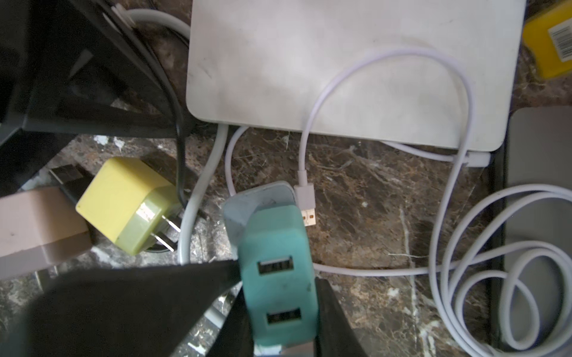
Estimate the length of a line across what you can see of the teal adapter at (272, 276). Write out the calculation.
True span: about 2.5 cm
Edges: (242, 281), (313, 270)
Apparent span = sqrt((313 - 242)^2 + (281 - 270)^2) = 72 px
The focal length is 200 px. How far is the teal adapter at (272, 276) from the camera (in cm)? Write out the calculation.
Depth = focal length * true span / apparent span = 200 * 2.5 / 72 = 6.9 cm
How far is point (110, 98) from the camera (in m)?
0.139
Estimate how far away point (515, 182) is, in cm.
13.8
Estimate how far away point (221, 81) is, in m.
0.123
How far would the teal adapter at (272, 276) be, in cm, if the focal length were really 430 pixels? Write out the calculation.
Depth = focal length * true span / apparent span = 430 * 2.5 / 72 = 14.9 cm
